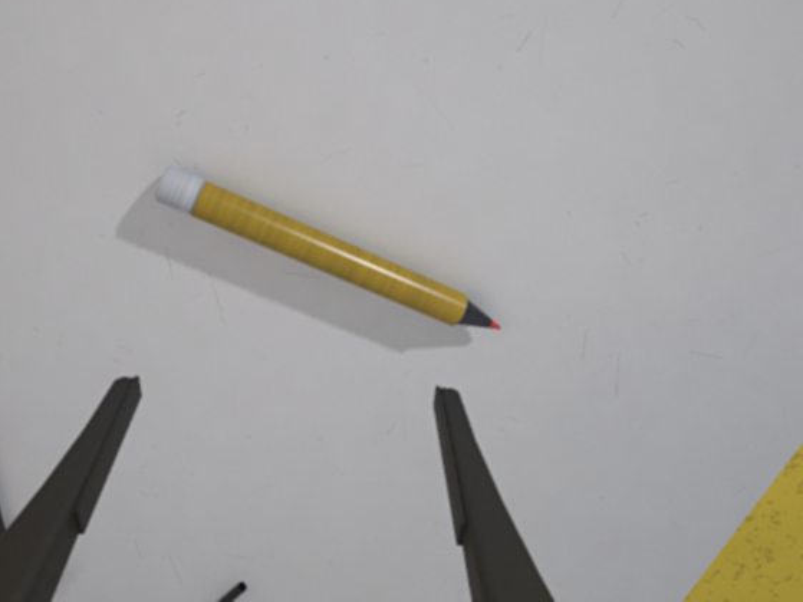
Query: How far forward along the approach axis does pixel 585,405 sit relative to the gripper's fingertips?
a: 7.4 inches b: 3.5 inches
Result: b: 3.5 inches
Query: How far is it from the fingertips to the marker at 316,249?
a: 3.0 inches b: 5.1 inches
Result: a: 3.0 inches
Query: Determine if the end effector, advanced 1.5 inches along its pointing direction, would still be short of pixel 737,117.
a: Yes b: No
Result: a: Yes
Query: Estimate the left/right move needed to align the gripper with pixel 737,117.
a: 5.6 inches left b: 5.6 inches right
Result: b: 5.6 inches right
Query: Question for the scene: gripper goes 2 inches ahead in its facing direction — is pixel 309,252 still beyond it?
a: Yes b: No
Result: a: Yes
Query: Exercise: find the lateral displacement from the fingertips to pixel 585,405.
a: 4.5 inches right b: 4.5 inches left
Result: a: 4.5 inches right
